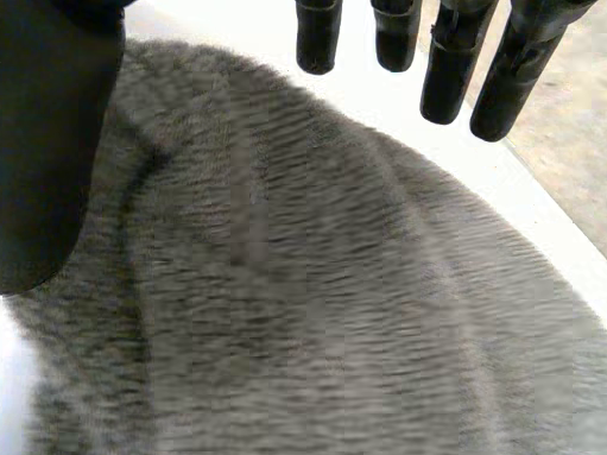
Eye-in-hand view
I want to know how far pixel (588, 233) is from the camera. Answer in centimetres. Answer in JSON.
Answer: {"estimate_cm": 61.4}
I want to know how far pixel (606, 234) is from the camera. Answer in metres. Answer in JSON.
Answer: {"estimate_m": 0.599}
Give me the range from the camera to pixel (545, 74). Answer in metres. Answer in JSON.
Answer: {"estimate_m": 0.654}
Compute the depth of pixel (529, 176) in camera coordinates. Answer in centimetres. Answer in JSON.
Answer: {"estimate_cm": 65.9}
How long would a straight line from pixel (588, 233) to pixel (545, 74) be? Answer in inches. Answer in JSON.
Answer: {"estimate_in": 9.0}
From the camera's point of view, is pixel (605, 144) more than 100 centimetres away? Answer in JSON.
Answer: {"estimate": false}
